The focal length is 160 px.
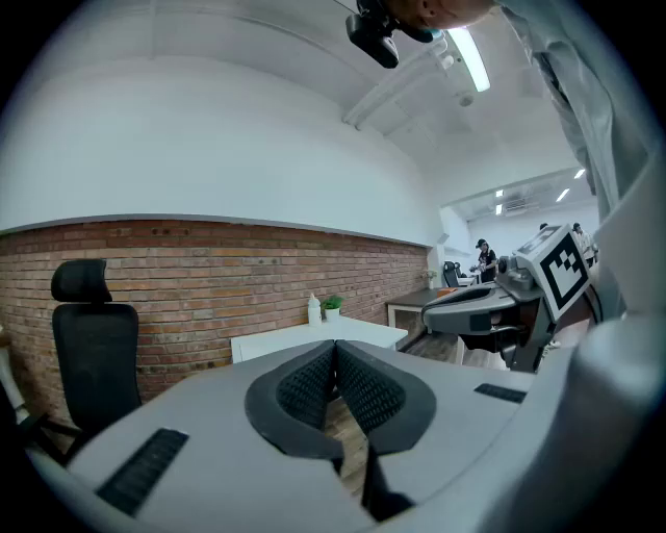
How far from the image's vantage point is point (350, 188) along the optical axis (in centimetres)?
137.4

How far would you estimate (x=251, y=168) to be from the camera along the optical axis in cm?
84.7

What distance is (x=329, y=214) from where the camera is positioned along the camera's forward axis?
3.893ft

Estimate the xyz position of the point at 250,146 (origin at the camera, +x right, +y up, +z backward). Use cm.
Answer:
(-57.5, 81.9, -84.6)

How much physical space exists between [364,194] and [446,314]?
61.96 inches

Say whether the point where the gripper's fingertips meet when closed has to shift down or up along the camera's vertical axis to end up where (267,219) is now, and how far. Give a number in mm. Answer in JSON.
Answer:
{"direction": "up", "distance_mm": 337}

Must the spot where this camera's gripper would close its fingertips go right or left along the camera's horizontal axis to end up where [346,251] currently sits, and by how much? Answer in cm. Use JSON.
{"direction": "right", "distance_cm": 10.3}

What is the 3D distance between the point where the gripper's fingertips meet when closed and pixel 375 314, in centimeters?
160.1

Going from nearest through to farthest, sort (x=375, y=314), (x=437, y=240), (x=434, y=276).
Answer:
(x=375, y=314)
(x=434, y=276)
(x=437, y=240)

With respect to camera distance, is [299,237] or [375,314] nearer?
[299,237]

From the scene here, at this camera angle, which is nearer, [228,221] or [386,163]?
[228,221]

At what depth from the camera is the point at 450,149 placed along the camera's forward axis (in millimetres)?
2302

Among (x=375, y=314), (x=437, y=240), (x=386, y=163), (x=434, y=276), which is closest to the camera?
(x=375, y=314)

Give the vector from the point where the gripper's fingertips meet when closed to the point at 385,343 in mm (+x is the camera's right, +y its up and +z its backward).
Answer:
(242, -325, -584)

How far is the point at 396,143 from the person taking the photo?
232.3cm

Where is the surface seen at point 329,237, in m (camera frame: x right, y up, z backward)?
(-0.041, 0.239, -1.339)

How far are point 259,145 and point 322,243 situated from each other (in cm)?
88.7

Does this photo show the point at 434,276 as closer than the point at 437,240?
Yes

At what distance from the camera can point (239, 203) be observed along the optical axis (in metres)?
0.80

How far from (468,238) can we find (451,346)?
4.75 meters

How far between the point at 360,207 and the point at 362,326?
1.05m

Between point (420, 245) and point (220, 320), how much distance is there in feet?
8.72

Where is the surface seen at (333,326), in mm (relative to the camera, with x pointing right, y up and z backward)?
(-4, -415, -1021)

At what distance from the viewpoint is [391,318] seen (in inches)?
65.32

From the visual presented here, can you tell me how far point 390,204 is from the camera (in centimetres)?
178.3

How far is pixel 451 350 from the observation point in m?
1.68

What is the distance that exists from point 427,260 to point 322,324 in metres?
2.43
